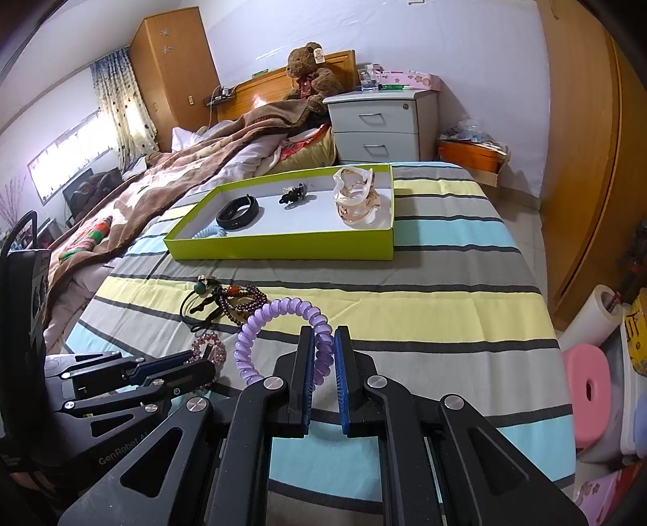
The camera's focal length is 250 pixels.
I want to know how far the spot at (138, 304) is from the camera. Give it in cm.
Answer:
24.7 cm.
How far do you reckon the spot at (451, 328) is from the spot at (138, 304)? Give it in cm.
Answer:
33.2 cm.
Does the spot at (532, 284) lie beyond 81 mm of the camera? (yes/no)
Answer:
Yes.
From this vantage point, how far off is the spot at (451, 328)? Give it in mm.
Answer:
154 mm.
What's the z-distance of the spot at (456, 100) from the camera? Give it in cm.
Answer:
90.9 cm.
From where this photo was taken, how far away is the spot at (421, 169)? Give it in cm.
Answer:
34.3 cm.
